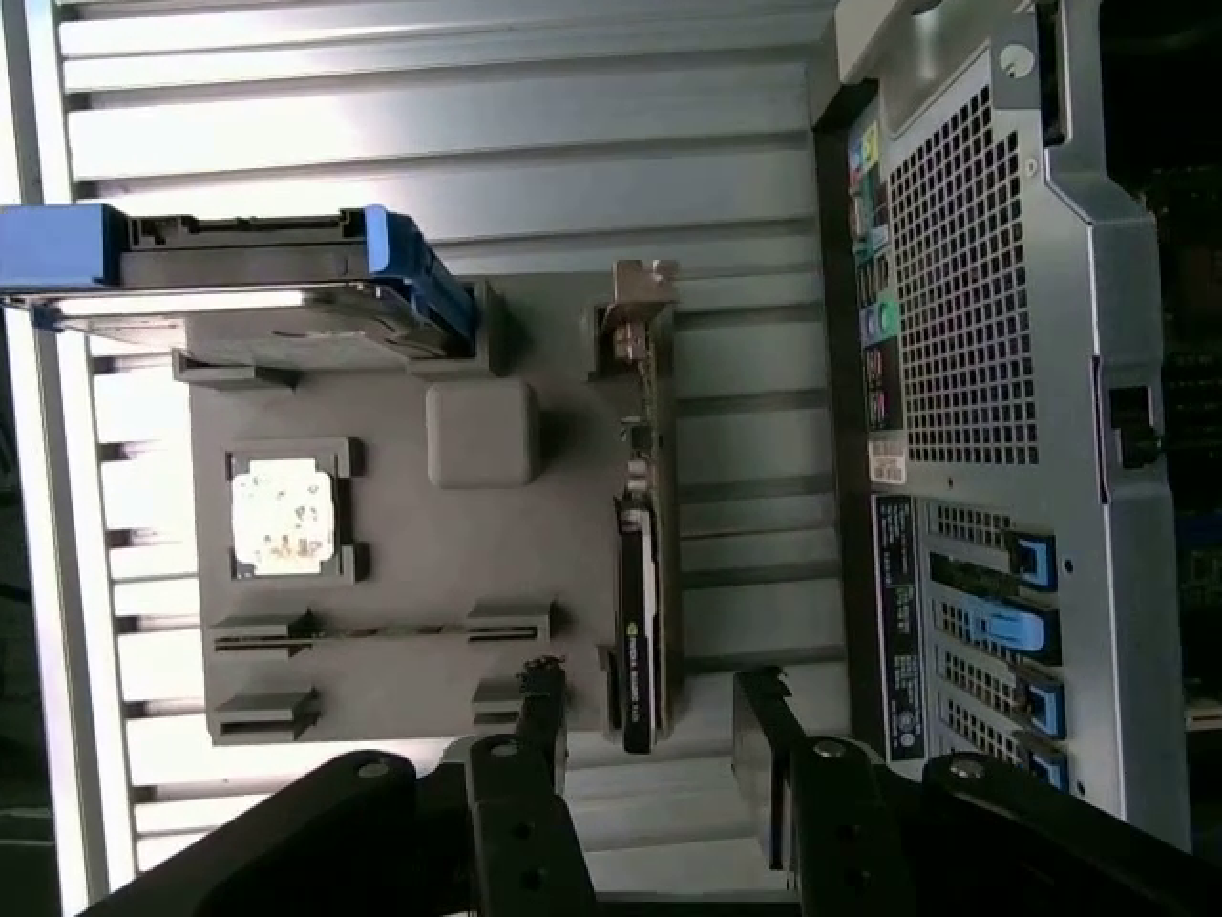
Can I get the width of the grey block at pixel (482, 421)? 2.9 centimeters
